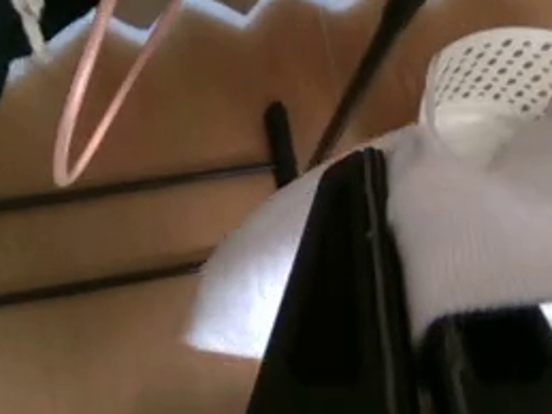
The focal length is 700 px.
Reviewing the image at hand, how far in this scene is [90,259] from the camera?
4.085 ft

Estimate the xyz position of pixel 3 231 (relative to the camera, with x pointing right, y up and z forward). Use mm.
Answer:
(-469, -41, 1248)

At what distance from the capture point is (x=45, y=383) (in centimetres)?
118.4

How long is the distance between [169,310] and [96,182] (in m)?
0.266

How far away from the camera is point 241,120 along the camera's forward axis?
1337 millimetres

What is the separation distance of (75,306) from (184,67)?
489mm

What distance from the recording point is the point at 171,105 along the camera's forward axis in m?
1.333

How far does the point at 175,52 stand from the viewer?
4.473ft

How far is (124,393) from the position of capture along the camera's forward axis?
1.188 m

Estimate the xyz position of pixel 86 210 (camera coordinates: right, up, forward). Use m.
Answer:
(-0.334, -0.003, 1.269)

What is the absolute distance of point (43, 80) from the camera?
1331mm

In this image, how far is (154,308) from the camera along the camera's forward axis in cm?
123.0

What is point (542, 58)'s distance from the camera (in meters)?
1.152

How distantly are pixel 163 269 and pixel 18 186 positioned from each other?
29.6 centimetres

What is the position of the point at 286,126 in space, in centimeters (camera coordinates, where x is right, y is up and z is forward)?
(2.3, 15.4, 131.5)
